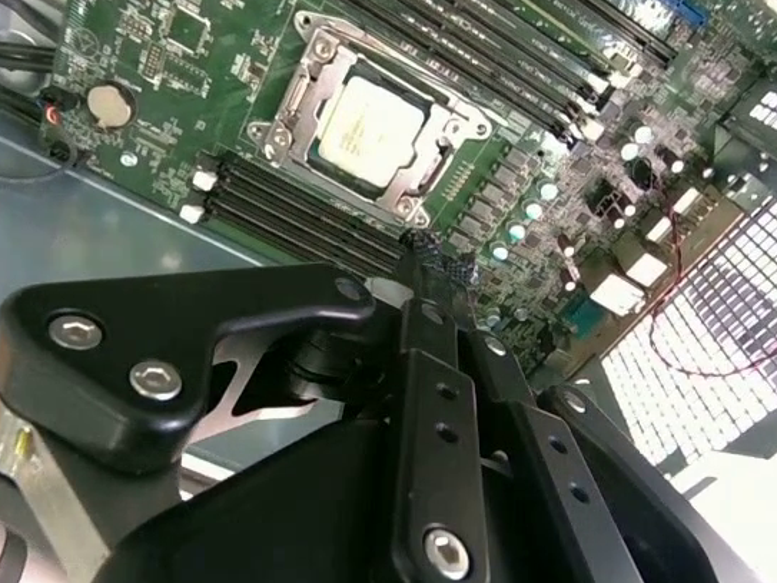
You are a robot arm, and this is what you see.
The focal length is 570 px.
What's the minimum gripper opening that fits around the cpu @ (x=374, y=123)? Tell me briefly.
About 0.046 meters across.
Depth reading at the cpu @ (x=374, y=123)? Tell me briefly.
Close to 0.265 meters.
